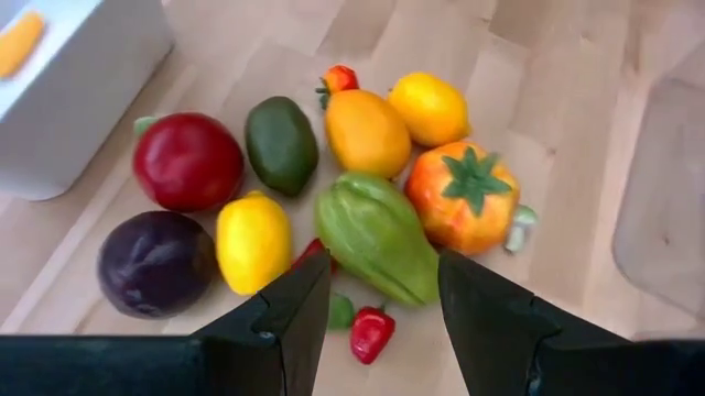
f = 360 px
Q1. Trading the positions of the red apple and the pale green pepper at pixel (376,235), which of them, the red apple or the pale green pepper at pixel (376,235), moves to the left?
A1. The pale green pepper

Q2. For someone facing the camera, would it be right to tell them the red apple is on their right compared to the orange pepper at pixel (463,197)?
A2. Yes

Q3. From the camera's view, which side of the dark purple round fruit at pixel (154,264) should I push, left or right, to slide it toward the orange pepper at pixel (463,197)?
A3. Left

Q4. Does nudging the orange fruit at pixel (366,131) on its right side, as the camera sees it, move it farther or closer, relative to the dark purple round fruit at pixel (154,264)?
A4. Closer

